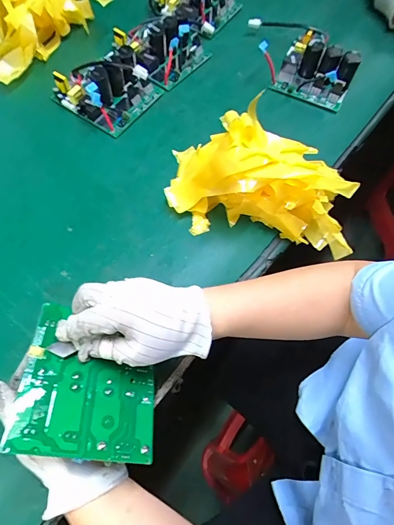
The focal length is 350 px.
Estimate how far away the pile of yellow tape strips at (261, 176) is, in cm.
43.7
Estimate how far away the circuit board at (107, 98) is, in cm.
53.7
